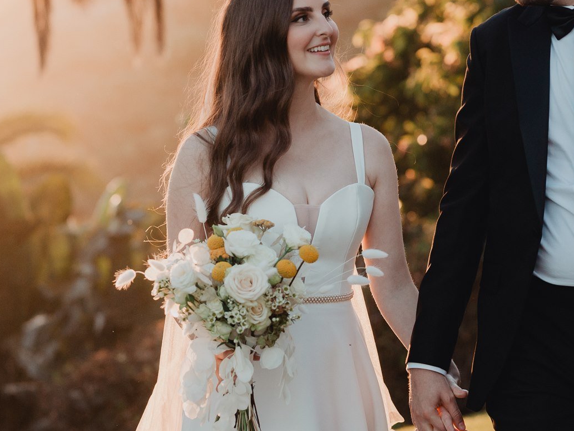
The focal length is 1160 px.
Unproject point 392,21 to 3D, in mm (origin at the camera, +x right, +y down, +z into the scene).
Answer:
(1303, -2395, 14297)

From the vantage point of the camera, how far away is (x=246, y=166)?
3.93 metres

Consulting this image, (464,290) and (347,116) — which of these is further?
(347,116)

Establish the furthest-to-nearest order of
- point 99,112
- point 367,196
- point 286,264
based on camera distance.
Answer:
point 99,112 > point 367,196 > point 286,264

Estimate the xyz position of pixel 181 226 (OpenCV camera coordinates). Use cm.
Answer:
(-36, 4, 395)

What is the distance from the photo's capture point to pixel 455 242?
11.7 feet

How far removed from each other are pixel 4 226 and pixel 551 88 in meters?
8.96

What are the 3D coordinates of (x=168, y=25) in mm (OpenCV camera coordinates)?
(-4347, -6965, 42456)

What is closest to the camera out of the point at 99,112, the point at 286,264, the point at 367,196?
the point at 286,264

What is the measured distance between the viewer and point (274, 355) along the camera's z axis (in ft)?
11.4

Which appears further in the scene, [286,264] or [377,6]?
[377,6]

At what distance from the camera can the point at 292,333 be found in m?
3.91

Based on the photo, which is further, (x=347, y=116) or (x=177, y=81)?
(x=177, y=81)

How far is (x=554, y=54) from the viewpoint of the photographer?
3.49m

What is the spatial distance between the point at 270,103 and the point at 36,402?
7.50 m

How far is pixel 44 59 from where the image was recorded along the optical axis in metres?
10.7

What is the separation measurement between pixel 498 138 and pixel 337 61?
1.04m

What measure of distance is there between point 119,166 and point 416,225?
24.0 meters

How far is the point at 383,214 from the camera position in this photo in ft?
13.6

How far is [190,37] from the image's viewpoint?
130 feet

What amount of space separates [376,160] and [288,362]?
90 cm

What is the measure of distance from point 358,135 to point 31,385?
739 centimetres

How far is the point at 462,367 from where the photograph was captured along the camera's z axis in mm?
12088
